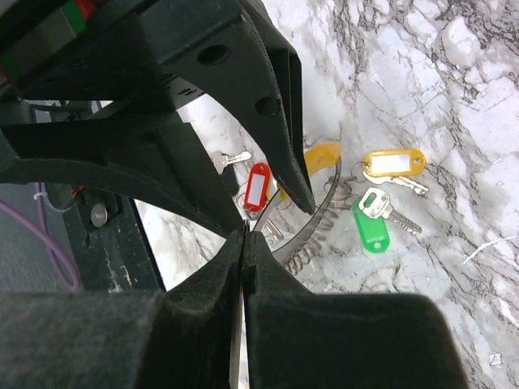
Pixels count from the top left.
**Taking the red tag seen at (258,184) as reference, does the yellow-tagged key seen at (404,161) lie to the right or left of it in the picture?
A: left B: right**
B: right

**The red tag stays where it is. Does the green-tagged key seen at (371,228) need to be moved left or right to reach it?
A: right B: left**
B: left

**Ignoring horizontal offset, is the green-tagged key seen at (371,228) down or up from the yellow-tagged key seen at (404,161) in the frame?
A: down B: up**
A: down

**I'm curious, is the yellow-tagged key seen at (404,161) narrower than 0.9 centimeters?
A: No B: Yes**
A: No

